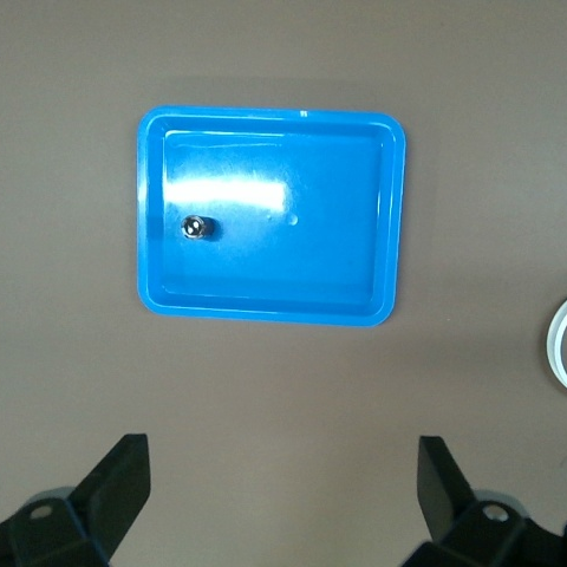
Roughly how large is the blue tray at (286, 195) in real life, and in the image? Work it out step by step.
True size ≈ 33.1 cm
Opposite edges: (139, 206), (399, 221)
Size in the image = √((399 - 139)² + (221 - 206)²) = 260 px
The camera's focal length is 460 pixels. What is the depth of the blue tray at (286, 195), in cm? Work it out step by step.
Depth = focal length × true size / size in the image = 460 × 33.1 / 260 = 58.6 cm
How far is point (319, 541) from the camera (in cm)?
66.6
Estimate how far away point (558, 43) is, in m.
0.557
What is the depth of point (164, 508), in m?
0.670
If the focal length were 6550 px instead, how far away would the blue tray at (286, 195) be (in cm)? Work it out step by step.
Depth = focal length × true size / size in the image = 6550 × 33.1 / 260 = 833.9 cm
